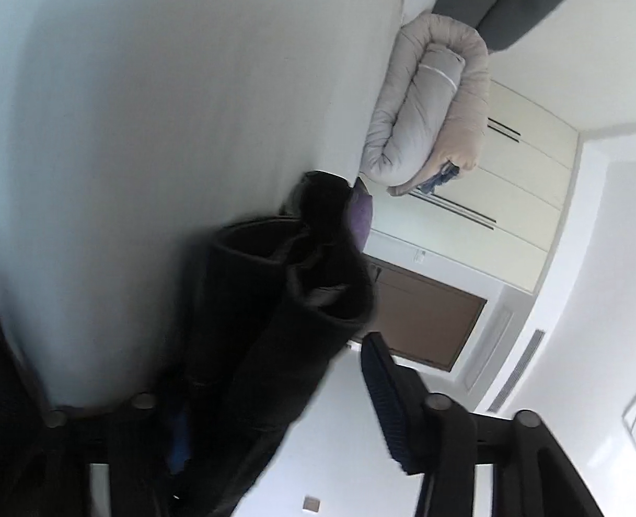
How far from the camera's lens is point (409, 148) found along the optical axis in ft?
3.968

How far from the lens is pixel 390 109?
1214 mm

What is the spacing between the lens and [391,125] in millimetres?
1238

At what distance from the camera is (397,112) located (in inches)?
48.49

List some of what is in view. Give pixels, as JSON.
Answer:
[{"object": "purple pillow", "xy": [361, 222]}]

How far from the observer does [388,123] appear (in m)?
1.229

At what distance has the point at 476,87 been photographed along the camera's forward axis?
1.270 m

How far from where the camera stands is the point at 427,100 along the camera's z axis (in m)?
1.190

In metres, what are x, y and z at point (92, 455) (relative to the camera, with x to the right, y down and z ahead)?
(-0.058, 0.051, 0.057)

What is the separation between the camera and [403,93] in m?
1.212

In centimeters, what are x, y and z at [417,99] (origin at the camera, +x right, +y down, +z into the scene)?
(42.5, -66.3, 119.9)
